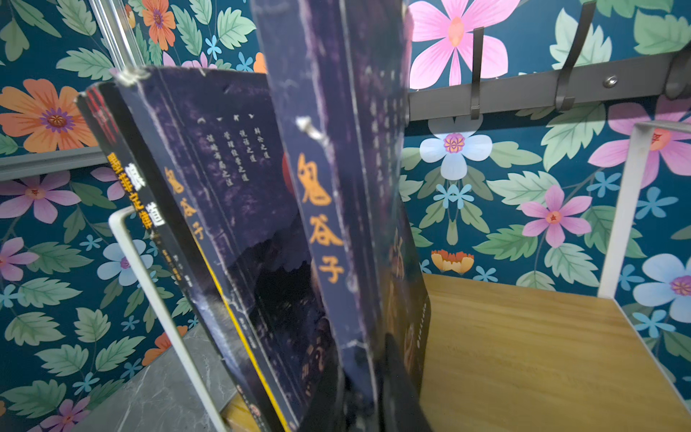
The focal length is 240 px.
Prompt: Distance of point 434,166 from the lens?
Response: 34.1 centimeters

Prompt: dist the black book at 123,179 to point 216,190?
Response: 6.2 centimeters

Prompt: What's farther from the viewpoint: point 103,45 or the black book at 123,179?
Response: point 103,45

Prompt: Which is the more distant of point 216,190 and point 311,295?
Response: point 311,295

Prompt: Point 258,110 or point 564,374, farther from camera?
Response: point 564,374

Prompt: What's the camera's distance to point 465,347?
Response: 20.4 centimeters

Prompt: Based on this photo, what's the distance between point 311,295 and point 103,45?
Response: 65.4 centimeters

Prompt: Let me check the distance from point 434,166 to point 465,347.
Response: 21.4 centimeters

